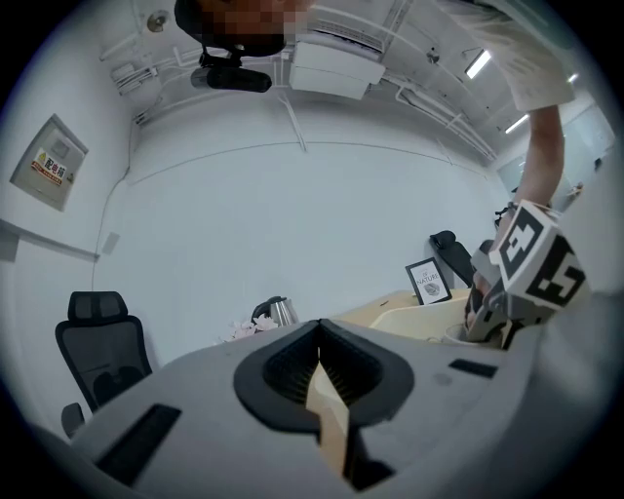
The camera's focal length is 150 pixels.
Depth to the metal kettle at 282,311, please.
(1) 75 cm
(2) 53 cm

2

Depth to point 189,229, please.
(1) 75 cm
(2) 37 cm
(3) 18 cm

1

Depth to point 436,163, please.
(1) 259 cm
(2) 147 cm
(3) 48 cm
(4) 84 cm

2

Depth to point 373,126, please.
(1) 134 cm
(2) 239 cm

1

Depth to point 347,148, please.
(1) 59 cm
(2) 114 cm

2

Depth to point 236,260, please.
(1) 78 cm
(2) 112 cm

1

